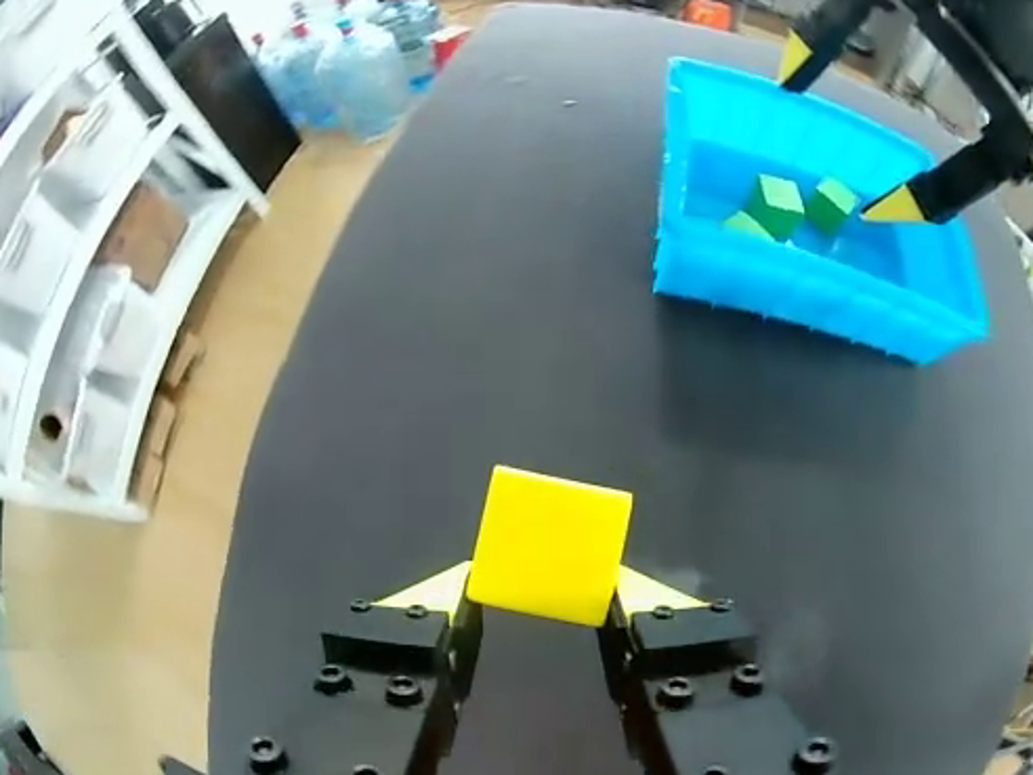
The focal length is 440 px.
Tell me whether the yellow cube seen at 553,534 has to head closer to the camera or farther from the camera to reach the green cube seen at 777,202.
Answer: Farther.
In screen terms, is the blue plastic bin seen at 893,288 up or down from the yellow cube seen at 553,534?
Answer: Up.
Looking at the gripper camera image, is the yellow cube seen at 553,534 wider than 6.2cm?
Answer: No.
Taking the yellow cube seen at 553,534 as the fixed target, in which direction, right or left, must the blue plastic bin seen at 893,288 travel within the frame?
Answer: Left.
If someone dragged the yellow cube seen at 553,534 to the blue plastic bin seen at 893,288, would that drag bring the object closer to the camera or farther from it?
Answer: Farther.
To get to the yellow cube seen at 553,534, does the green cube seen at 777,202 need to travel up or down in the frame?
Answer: Down.
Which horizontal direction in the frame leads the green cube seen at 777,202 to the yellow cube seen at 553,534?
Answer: Left.
